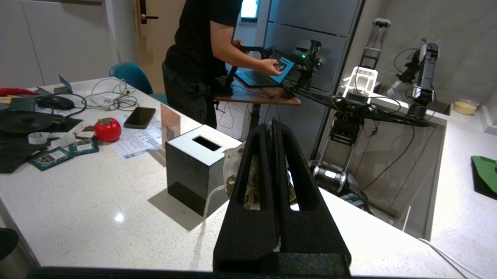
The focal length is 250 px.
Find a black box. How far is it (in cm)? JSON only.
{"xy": [196, 172], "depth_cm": 54.4}
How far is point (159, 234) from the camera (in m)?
0.534
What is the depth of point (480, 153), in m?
1.048
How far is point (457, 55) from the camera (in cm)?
172.8
